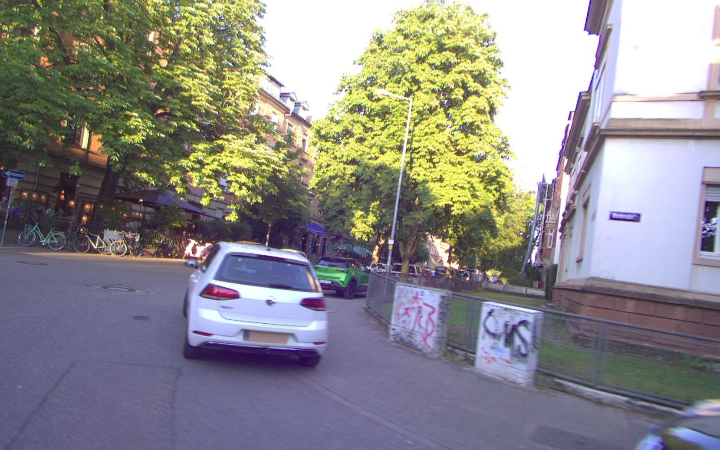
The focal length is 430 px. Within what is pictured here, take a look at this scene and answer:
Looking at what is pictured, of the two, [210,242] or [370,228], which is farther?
[370,228]

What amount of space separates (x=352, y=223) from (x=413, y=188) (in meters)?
17.7

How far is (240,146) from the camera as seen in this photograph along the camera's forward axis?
1844cm

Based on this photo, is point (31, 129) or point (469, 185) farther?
point (469, 185)

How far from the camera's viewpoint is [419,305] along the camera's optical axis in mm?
7672

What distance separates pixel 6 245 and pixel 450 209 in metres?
20.0

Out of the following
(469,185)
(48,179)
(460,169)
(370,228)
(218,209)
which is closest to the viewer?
(469,185)

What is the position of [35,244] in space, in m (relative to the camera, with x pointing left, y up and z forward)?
(13.74, -0.81, 17.54)

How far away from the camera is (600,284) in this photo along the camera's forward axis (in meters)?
9.84

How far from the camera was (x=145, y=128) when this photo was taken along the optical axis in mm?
15406

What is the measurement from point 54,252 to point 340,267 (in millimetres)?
12076

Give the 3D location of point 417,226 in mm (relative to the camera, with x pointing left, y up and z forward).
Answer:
(-2881, -94, 21862)

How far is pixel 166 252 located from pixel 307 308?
19861 millimetres

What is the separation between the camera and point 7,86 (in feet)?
43.1

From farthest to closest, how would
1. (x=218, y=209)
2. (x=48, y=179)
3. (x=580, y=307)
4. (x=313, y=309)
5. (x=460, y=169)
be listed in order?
1. (x=218, y=209)
2. (x=48, y=179)
3. (x=460, y=169)
4. (x=580, y=307)
5. (x=313, y=309)

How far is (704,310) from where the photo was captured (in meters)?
9.12

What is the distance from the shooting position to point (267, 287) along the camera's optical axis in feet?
16.8

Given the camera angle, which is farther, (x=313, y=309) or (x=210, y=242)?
(x=210, y=242)

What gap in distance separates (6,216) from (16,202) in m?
1.33

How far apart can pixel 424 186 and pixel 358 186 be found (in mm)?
6084

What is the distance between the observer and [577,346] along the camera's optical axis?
976 centimetres

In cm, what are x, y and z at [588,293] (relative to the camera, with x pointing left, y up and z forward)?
(-516, -150, 988)

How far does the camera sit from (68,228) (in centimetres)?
1853
